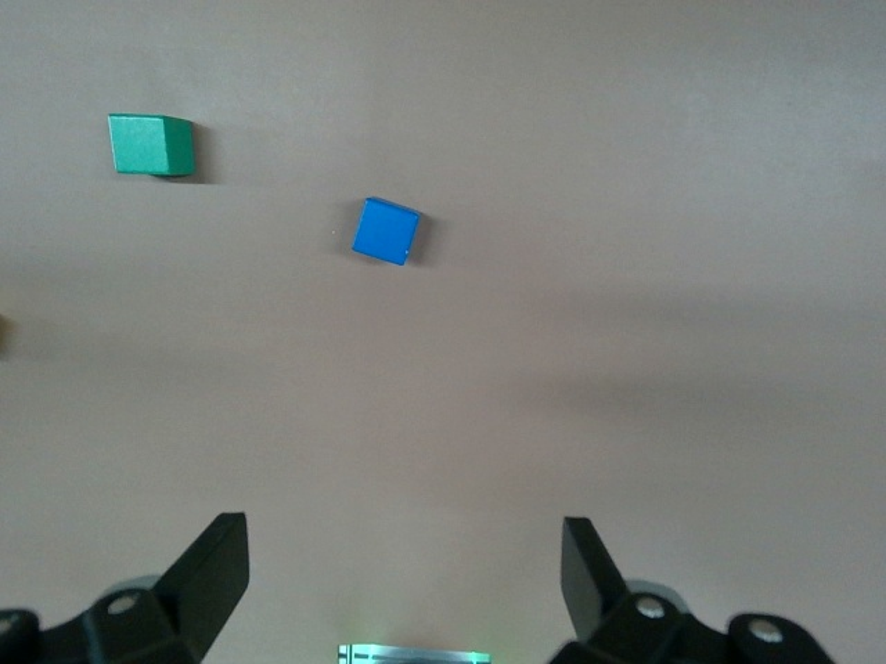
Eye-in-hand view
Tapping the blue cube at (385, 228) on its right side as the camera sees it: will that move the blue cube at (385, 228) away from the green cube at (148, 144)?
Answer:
no
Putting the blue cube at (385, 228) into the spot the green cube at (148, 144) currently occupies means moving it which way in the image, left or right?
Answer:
left
